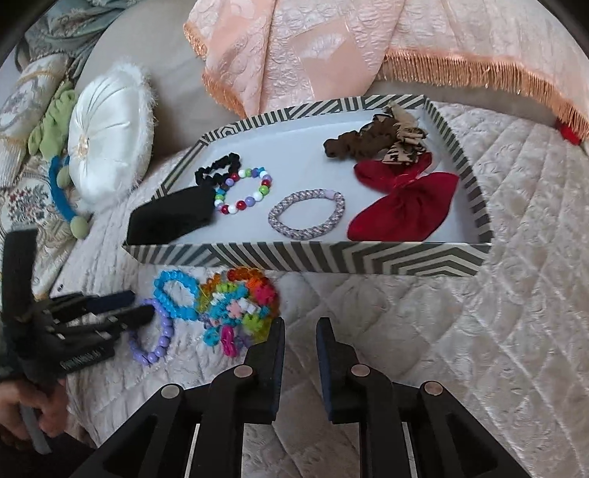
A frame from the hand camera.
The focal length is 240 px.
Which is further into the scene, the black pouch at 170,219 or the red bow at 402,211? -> the black pouch
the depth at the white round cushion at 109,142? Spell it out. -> three hundred sixty-one millimetres
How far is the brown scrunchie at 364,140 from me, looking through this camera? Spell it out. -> two hundred six millimetres
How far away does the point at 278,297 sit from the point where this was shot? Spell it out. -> one hundred fifty-nine millimetres
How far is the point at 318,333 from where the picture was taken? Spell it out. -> one hundred five millimetres
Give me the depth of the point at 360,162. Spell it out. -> one hundred ninety-six millimetres
